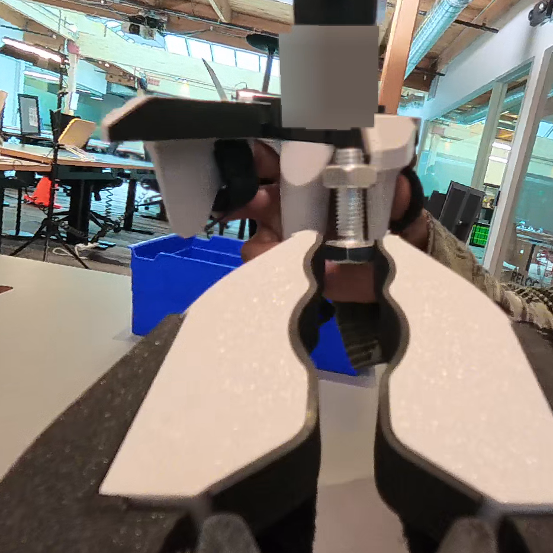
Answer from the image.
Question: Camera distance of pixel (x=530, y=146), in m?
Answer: That's 3.724 meters.

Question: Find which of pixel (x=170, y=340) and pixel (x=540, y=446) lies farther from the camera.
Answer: Pixel (x=170, y=340), I'd say.

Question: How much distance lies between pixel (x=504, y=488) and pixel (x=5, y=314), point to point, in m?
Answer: Best guess: 0.621 meters.

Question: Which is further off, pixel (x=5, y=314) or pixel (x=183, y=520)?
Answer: Pixel (x=5, y=314), I'd say.

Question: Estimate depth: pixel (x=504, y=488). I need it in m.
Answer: It's roughly 0.060 meters from the lens.

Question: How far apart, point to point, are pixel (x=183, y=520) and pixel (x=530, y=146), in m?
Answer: About 4.408 meters, straight-line.

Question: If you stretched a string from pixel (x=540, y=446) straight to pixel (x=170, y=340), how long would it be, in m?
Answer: Best guess: 0.065 meters.

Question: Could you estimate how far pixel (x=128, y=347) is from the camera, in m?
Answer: That's 0.542 meters.

